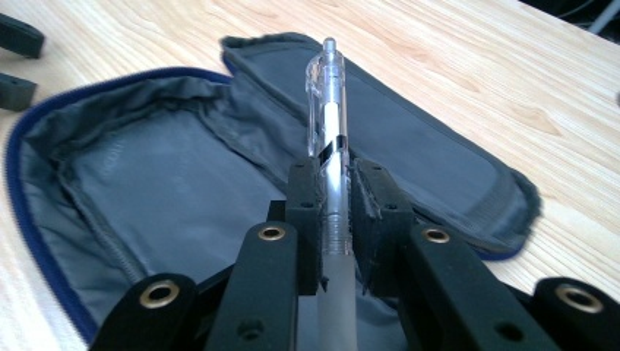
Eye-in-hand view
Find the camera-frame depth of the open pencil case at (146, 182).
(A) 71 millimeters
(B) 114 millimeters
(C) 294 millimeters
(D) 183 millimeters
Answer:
(D) 183 millimeters
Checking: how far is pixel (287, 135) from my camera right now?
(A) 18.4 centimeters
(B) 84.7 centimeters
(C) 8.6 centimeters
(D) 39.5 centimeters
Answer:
(A) 18.4 centimeters
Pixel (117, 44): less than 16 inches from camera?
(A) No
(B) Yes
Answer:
(B) Yes
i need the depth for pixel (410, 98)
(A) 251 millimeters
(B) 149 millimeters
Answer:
(A) 251 millimeters
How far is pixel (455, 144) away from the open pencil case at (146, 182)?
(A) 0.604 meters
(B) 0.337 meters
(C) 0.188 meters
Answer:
(C) 0.188 meters
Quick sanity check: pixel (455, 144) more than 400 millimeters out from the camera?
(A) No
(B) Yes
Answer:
(A) No
